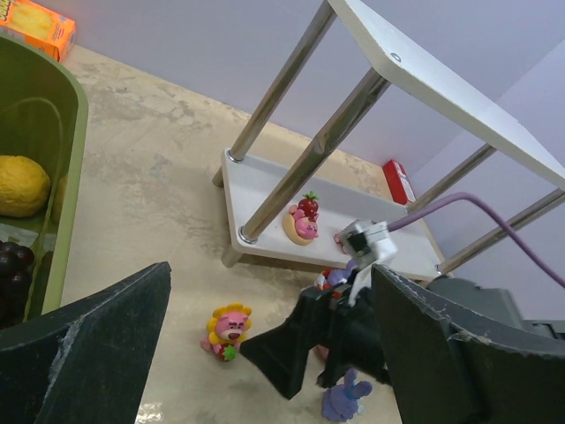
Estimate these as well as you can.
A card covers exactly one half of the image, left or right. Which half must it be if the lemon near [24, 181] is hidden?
left
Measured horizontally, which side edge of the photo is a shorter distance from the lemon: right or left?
left
